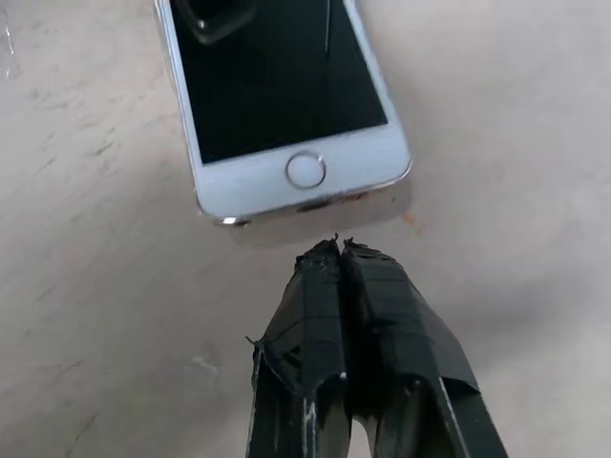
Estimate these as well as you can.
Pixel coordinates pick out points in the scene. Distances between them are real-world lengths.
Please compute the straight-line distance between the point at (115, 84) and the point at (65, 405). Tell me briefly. roughly 9.0 centimeters
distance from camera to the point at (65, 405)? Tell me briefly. Close to 9.3 centimeters.
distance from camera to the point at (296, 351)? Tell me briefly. Looks like 6.1 centimeters.
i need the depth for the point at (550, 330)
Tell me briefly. 10.2 centimeters or so.
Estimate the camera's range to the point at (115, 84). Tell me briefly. 11.2 centimeters from the camera.
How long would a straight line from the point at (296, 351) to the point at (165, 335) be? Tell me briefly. Close to 5.1 centimeters.
